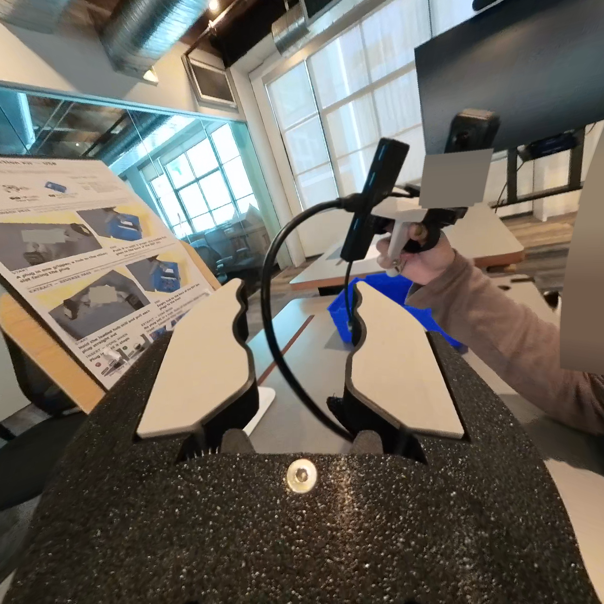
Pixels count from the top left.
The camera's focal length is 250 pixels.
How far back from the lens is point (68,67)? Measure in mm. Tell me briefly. Measured from the camera, point (68,67) is 2094 mm away.
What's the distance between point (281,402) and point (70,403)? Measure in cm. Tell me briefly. Point (281,402) and point (70,403) are 145.0 cm apart.
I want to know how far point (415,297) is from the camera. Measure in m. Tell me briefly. Point (415,297) lies at roughly 0.358 m from the camera.
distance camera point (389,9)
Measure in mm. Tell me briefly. From the viewpoint of this photo, point (389,9) is 3022 mm away.
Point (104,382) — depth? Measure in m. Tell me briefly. In camera coordinates, point (104,382) has a depth of 0.368 m.
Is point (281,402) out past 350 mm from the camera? Yes
